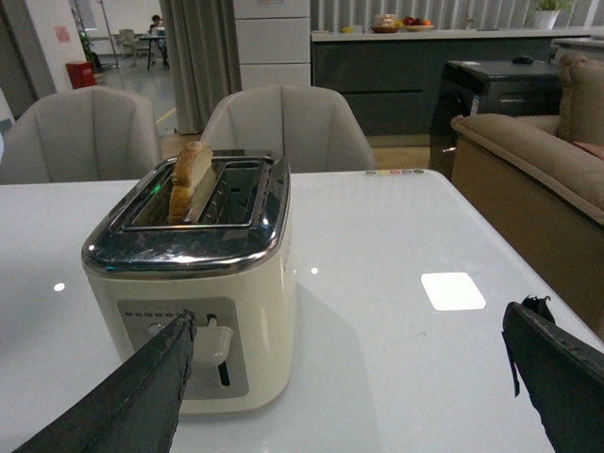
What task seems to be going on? making toast
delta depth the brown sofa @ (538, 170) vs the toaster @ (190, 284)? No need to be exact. About 97 cm.
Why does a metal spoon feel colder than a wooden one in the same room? Metal conducts heat away from your hand faster than wood does.
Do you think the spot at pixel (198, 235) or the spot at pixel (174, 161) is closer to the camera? It looks like the spot at pixel (198, 235) is nearer.
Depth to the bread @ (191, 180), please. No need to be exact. 34 cm or so.
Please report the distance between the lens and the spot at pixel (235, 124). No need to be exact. 103 cm, roughly.
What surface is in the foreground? a glossy white table
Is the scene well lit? Yes, it is bright enough to see clearly, with some light reflecting off the shiny surfaces.
